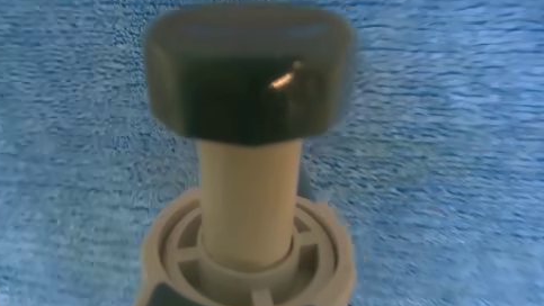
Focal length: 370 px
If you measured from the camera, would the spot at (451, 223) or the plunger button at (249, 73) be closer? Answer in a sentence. Looking at the spot at (451, 223) and the plunger button at (249, 73), the camera sits closer to the plunger button at (249, 73).
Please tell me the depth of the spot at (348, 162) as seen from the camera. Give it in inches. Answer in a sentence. The distance between the lens and the spot at (348, 162) is 5.9 inches.
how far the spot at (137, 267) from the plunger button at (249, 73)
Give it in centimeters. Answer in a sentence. Measured point to point, the spot at (137, 267) and the plunger button at (249, 73) are 15.2 centimeters apart.
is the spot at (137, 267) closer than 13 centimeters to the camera no
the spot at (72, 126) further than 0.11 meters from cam yes
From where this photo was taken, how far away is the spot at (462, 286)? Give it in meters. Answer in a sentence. Looking through the camera, the spot at (462, 286) is about 0.167 meters away.
